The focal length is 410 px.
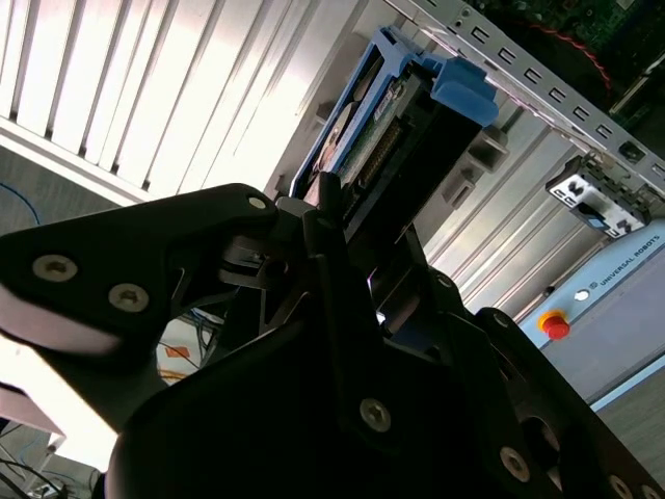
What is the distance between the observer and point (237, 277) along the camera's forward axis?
0.351 ft

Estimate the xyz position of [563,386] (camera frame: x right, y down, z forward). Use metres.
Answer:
(0.059, 0.035, 0.103)

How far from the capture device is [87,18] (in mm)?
410

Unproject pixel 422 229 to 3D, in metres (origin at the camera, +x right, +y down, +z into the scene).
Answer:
(0.110, -0.022, 0.502)

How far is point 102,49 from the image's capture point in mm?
424

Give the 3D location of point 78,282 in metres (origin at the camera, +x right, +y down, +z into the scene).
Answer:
(-0.043, 0.006, 0.069)

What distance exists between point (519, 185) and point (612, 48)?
6.18 inches

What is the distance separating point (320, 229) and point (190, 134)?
409 mm

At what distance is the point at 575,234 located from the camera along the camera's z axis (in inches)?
19.97

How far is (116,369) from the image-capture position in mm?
69

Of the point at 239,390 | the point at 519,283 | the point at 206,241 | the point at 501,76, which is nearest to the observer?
the point at 239,390

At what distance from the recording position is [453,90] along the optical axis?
4.38 inches

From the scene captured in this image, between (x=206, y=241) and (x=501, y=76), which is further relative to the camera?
(x=501, y=76)

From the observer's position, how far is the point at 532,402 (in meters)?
0.100

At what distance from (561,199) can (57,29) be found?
1.693 ft

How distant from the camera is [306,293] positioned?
0.315 ft

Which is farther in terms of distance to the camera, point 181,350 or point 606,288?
point 181,350

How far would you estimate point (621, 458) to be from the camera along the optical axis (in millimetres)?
87

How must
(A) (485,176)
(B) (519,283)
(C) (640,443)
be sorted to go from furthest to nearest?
(C) (640,443) > (B) (519,283) > (A) (485,176)

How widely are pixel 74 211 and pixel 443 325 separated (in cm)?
164.1

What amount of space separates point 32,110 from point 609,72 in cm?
59.5

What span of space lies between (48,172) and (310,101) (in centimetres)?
132.0

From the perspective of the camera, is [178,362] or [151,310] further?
[178,362]
